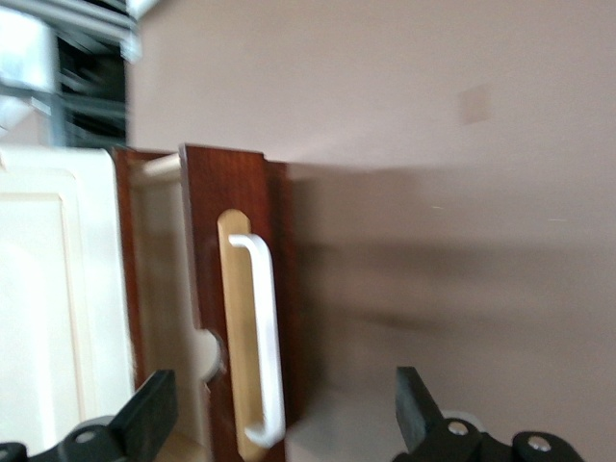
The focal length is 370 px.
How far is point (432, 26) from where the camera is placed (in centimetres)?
32.3

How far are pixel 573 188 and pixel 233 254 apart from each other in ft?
0.84

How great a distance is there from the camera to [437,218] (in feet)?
1.11

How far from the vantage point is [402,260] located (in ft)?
1.20

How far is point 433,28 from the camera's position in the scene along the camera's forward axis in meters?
0.32

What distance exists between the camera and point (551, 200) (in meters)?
0.28

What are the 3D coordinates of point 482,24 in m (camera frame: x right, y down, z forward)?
(0.138, -0.170, 0.297)

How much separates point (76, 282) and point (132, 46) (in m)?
0.59

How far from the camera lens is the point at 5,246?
0.27m

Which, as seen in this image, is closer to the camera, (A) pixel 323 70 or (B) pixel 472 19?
(B) pixel 472 19

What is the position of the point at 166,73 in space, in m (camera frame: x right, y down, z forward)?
(-0.248, -0.278, 0.635)

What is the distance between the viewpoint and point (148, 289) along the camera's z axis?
0.34 meters

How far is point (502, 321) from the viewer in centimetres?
30.9

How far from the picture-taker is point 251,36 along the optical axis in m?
0.48

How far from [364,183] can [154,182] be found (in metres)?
0.20

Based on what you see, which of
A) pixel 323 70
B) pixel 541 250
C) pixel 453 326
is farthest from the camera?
pixel 323 70

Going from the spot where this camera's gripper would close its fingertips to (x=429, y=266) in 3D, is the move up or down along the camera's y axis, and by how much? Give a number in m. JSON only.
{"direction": "up", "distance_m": 0.025}

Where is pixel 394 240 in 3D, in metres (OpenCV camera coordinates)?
(0.083, 0.004, 0.371)

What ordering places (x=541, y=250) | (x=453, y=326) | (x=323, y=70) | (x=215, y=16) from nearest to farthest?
(x=541, y=250) < (x=453, y=326) < (x=323, y=70) < (x=215, y=16)

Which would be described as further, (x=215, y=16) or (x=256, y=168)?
(x=215, y=16)

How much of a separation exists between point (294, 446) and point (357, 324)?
0.23 metres

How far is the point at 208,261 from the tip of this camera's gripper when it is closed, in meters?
0.14

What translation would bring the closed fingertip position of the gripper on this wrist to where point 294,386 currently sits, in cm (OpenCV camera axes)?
(-0.9, 13.8, 30.9)

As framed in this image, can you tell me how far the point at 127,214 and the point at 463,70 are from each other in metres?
0.31

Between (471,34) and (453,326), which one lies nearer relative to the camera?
(471,34)

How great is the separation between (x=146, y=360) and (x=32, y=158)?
0.630 feet

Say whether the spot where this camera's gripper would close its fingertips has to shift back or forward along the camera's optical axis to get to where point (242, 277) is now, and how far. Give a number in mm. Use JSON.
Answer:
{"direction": "forward", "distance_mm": 130}
